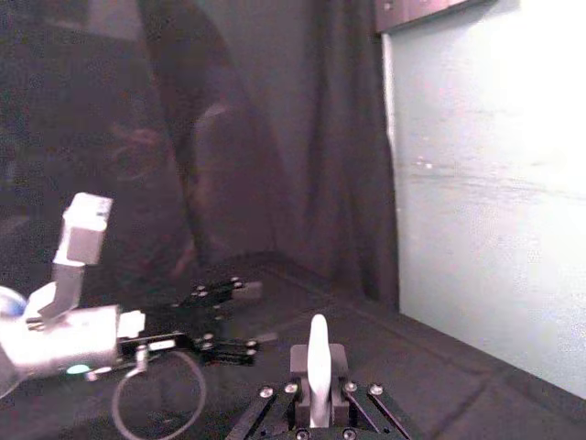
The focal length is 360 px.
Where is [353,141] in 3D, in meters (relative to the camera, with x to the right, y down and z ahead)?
(0.146, -0.188, 0.859)

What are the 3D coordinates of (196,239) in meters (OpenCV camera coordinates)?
(-0.223, 0.044, 0.838)

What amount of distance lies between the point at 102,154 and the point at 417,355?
665mm

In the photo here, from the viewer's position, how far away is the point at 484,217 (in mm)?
729

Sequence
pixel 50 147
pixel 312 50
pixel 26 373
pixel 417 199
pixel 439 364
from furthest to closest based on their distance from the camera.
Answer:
1. pixel 417 199
2. pixel 312 50
3. pixel 50 147
4. pixel 439 364
5. pixel 26 373

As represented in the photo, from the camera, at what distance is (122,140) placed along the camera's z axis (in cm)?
71.8

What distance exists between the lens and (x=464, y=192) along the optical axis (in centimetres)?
75.4

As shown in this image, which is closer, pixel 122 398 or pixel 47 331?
pixel 47 331

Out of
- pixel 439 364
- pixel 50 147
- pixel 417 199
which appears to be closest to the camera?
pixel 439 364

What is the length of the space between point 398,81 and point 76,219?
0.76m

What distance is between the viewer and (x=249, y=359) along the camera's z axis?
351 mm

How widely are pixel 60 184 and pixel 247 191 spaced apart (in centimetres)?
38.0

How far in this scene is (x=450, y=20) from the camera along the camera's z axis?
0.69m

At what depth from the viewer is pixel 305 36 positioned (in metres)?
0.79

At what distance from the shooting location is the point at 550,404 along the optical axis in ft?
1.20

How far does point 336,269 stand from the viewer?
0.95 meters

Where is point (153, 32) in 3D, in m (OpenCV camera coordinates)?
(-0.270, -0.365, 0.694)

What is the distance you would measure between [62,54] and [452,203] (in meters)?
0.82

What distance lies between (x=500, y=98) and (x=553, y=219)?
23.6cm

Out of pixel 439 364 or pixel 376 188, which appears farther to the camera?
pixel 376 188

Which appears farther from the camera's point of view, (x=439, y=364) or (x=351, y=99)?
(x=351, y=99)

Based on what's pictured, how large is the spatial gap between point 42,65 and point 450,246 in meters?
0.89

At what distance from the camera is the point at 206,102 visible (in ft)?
2.53
